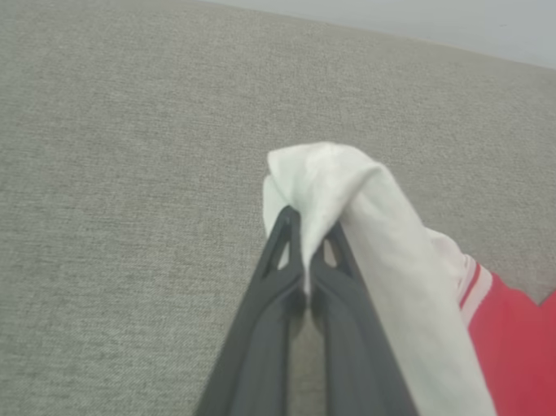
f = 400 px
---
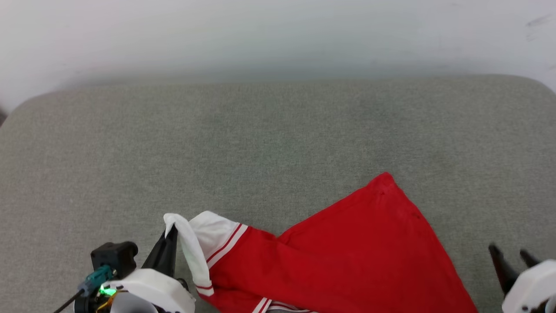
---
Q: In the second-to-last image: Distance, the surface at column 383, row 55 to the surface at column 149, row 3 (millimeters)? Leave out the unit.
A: 231
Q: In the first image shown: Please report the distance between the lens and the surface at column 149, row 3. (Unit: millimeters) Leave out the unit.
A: 388
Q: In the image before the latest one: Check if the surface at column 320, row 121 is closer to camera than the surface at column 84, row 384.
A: no
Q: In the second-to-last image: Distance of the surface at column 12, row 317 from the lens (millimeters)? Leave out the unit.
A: 180
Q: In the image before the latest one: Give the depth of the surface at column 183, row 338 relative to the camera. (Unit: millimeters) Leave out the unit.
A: 182
